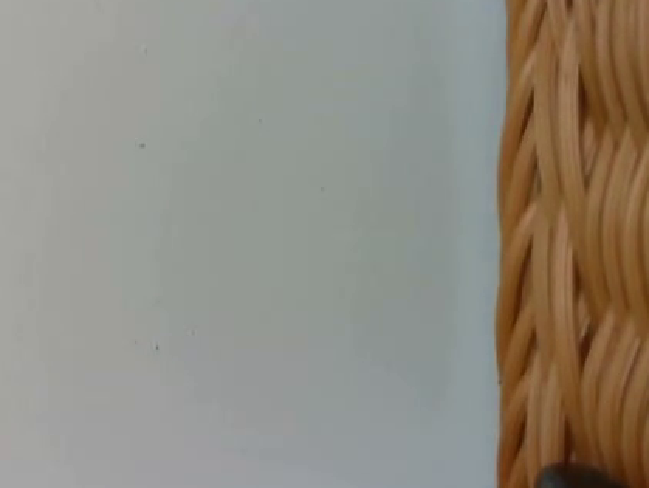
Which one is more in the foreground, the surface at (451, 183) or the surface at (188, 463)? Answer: The surface at (188, 463)
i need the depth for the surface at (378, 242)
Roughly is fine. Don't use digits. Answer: Three hundred thirteen millimetres
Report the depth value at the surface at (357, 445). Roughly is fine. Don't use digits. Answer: Three hundred six millimetres
